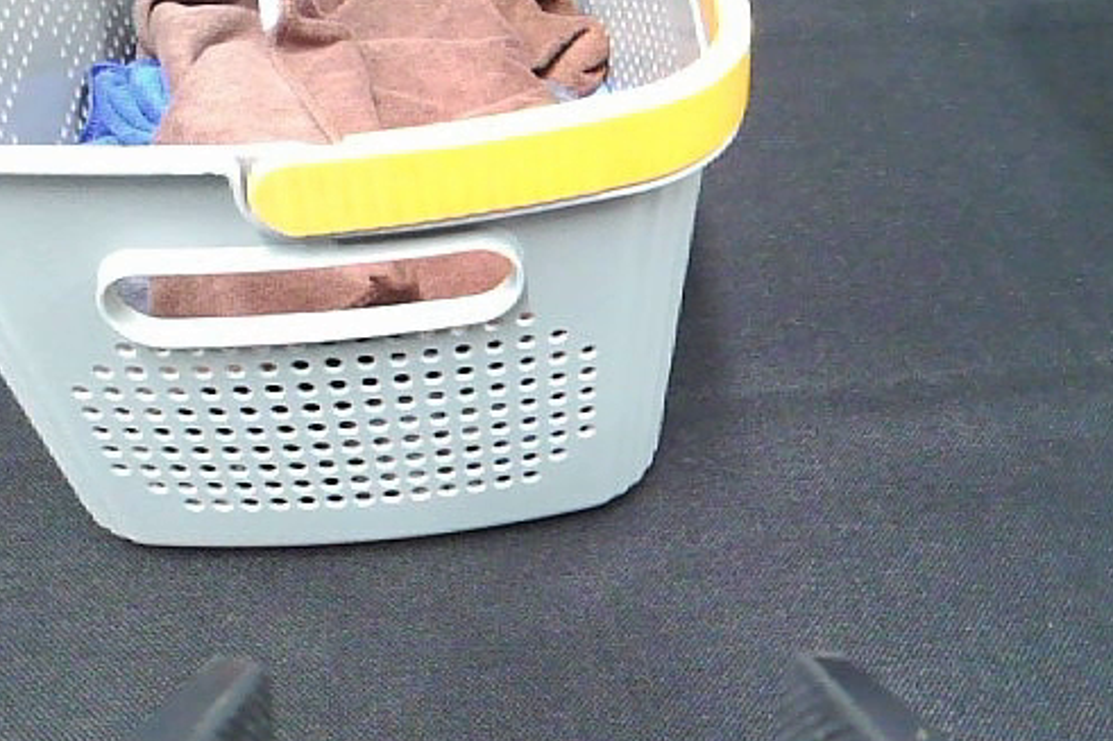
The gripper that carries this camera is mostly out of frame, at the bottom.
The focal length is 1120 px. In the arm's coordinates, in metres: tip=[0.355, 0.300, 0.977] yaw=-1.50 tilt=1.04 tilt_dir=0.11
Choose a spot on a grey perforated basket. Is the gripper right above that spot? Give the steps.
Grey perforated basket: at (368, 404)
Spot straight below the gripper: below the image
Offset right in the image ≈ -0.055 m
Offset up in the image ≈ 0.189 m
Image right, in the arm's axes = (cos(yaw), sin(yaw)) = (cos(-1.50), sin(-1.50)) = (0.071, -0.997)
Image up, in the arm's axes = (-sin(yaw), cos(yaw)) = (0.997, 0.071)
Move = offset right × image right + offset up × image up = -0.055 × (0.071, -0.997) + 0.189 × (0.997, 0.071) = (0.185, 0.068) m
New position = tip + move = (0.355, 0.300) + (0.185, 0.068) = (0.540, 0.368) m
Length of the move = √(0.185² + 0.068²) = 0.197 m
Lined up (within 0.02 m)? 0.197 ≥ 0.02, so no
